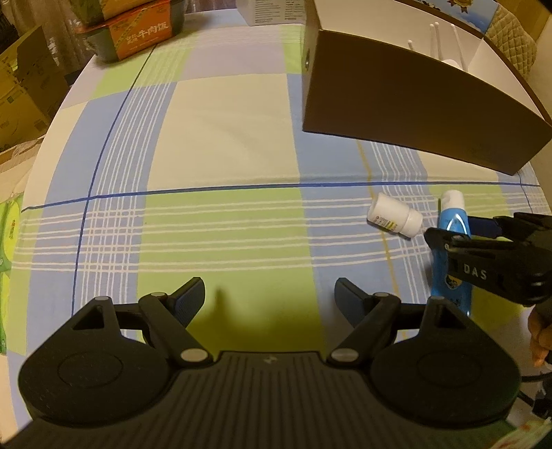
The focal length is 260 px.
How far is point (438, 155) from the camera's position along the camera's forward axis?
26.1 centimetres

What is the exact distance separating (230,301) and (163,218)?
95 mm

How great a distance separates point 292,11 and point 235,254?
1.413ft

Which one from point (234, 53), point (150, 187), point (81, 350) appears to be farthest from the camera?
point (234, 53)

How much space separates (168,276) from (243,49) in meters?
0.340

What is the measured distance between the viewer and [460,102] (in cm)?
18.3

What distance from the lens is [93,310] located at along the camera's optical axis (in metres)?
0.075

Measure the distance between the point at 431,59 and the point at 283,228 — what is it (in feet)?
0.651

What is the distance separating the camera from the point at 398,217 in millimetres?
206

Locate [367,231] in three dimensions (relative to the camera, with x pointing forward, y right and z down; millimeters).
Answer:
(217, 82, 5)

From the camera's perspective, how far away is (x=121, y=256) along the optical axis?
0.648 feet

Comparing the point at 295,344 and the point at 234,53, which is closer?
the point at 295,344

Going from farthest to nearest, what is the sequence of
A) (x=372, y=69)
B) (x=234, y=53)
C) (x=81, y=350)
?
(x=234, y=53) > (x=372, y=69) > (x=81, y=350)

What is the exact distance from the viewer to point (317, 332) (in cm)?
18.2

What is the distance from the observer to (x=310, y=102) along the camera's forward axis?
0.708 feet

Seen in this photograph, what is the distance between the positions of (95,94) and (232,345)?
15.72 inches

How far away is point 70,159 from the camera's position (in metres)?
0.239

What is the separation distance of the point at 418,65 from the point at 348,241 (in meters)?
0.168

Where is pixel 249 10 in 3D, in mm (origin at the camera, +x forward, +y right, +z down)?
(328, -43, -371)

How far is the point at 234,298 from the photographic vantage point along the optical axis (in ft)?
0.623

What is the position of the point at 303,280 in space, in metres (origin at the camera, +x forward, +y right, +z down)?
(0.198, 0.022, 0.043)

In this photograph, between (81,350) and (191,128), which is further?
(191,128)

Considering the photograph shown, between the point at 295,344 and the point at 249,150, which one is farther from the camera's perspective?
the point at 249,150
